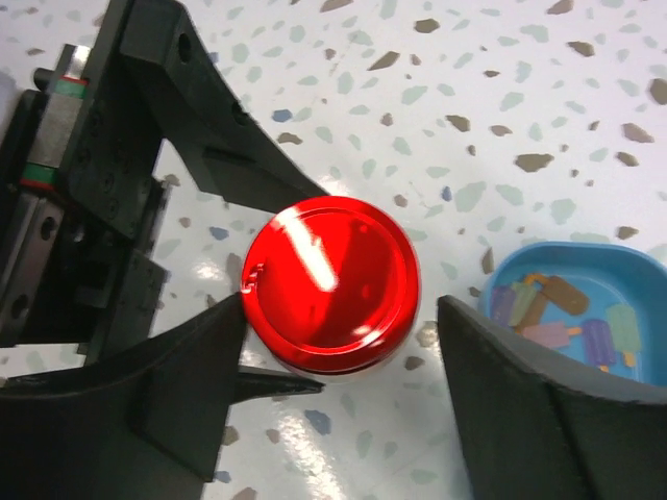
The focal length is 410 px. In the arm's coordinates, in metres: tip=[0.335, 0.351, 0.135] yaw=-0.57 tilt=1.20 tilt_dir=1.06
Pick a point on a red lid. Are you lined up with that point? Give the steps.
Red lid: pixel (329, 278)
Spot straight below the gripper: (337, 305)
Gap right in the image ≈ -0.001 m
Gap up in the image ≈ 0.008 m
Image right, in the arm's axes = (cos(yaw), sin(yaw)) = (cos(-0.57), sin(-0.57)) = (0.842, -0.540)
Image up, in the arm's axes = (-sin(yaw), cos(yaw)) = (0.540, 0.842)
Move = gap right * image right + gap up * image up = -0.001 * (0.842, -0.540) + 0.008 * (0.540, 0.842) = (0.003, 0.007) m
Target = tip + move = (0.335, 0.351) + (0.003, 0.007) = (0.338, 0.358) m
Distance to move = sqrt(0.003^2 + 0.007^2) = 0.008 m
Lined up (within 0.02 m)? 0.008 < 0.02, so yes
